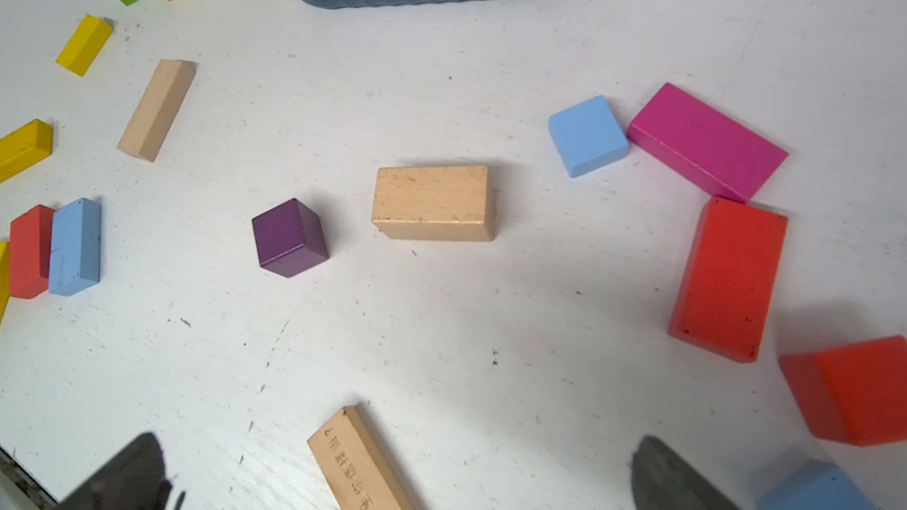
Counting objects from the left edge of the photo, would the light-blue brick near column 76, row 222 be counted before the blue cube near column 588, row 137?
Yes
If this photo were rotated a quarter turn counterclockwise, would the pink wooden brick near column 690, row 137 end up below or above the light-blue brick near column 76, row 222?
Above
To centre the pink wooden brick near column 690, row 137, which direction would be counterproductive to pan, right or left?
Left
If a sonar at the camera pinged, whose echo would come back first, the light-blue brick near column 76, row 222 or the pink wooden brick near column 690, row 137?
The pink wooden brick
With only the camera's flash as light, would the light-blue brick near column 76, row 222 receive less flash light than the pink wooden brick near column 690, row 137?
Yes
